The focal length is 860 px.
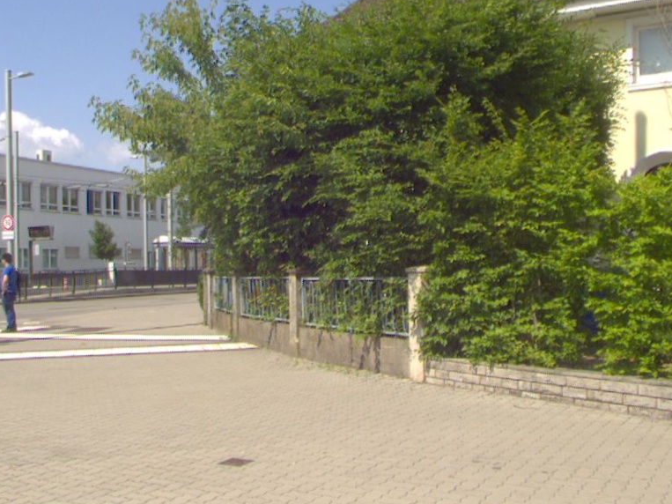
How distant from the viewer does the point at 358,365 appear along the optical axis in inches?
432

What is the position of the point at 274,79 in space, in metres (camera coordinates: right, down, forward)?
(-0.83, -2.19, 11.48)

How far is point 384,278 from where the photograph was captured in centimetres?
1048

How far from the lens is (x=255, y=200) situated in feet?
42.6

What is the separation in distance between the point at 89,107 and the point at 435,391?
364 inches

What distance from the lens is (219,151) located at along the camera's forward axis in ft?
43.0

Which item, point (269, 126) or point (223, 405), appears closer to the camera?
point (223, 405)

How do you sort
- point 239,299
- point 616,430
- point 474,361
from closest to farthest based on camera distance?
point 616,430
point 474,361
point 239,299

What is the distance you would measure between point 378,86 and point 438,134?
979 millimetres

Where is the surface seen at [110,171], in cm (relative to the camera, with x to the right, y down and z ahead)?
(-2066, -707, 7777)

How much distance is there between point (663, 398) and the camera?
728 centimetres

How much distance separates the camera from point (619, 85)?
14.2 metres

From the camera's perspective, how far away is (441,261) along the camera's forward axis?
36.7 ft

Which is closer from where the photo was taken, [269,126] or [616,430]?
[616,430]

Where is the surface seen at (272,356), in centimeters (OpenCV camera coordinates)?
(-95, 149, 1279)

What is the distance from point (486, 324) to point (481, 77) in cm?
259

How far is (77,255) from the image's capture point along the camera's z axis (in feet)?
241

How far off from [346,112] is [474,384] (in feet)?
11.4

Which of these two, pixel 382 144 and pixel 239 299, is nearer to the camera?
pixel 382 144

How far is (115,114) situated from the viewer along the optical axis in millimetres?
15654

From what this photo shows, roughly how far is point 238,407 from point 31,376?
3.93 meters

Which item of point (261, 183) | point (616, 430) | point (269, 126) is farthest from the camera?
point (261, 183)

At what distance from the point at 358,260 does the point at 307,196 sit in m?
1.61
